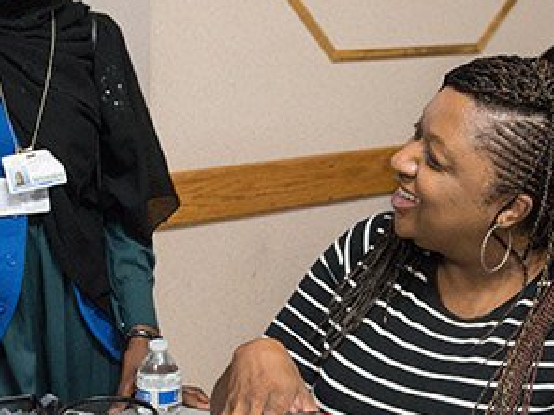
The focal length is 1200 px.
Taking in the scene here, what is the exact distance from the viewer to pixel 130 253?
82.6 inches

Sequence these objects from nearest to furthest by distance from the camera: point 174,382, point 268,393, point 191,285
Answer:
1. point 268,393
2. point 174,382
3. point 191,285

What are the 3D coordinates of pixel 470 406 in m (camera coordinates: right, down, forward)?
(0.24, 0.24, 1.49)

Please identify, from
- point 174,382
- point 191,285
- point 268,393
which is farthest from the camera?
point 191,285

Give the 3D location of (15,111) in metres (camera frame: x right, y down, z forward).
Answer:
(-0.43, -0.16, 1.99)

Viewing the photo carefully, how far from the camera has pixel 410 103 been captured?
386 cm

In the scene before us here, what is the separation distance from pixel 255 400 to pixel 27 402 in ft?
0.97

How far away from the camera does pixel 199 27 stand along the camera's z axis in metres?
3.23

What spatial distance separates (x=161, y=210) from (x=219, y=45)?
3.96ft

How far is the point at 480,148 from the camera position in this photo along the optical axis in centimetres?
156

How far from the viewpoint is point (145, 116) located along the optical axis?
214cm

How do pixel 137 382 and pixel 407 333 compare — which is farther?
pixel 137 382

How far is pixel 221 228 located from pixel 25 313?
57.2 inches

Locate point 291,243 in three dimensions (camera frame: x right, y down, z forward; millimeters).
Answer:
(41, 110, 3628)

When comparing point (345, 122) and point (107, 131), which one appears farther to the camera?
point (345, 122)

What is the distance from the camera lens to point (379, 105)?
3.77m

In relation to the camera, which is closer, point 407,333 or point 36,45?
point 407,333

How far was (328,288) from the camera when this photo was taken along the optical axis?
1.76 meters

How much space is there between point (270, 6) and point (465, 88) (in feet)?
6.11

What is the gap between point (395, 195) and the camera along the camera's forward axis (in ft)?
5.40

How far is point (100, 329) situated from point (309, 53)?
1.65 m

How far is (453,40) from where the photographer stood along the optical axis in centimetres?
392

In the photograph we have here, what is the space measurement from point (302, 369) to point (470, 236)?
32 cm
